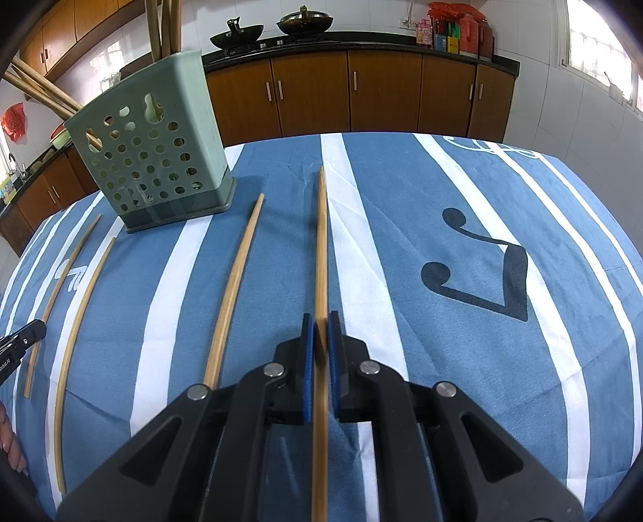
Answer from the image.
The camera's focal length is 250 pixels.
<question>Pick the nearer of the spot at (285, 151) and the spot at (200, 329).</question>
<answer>For the spot at (285, 151) versus the spot at (200, 329), closer to the camera is the spot at (200, 329).</answer>
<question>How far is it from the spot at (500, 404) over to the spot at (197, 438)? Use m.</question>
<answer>The real-world distance between the spot at (500, 404) and the spot at (197, 438) is approximately 0.140 m.</answer>
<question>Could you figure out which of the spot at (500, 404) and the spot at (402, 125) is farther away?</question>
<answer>Of the two, the spot at (500, 404) and the spot at (402, 125), the farther is the spot at (402, 125).</answer>
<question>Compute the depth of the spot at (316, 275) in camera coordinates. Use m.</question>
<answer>The distance between the lens and the spot at (316, 275) is 0.154 m.</answer>
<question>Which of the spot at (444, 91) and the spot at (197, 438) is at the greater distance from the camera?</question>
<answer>Comparing how far the spot at (444, 91) and the spot at (197, 438) are from the camera, the farther is the spot at (444, 91).</answer>
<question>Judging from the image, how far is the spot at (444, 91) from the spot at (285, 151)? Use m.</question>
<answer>The spot at (285, 151) lies at a distance from the spot at (444, 91) of about 1.388 m.</answer>
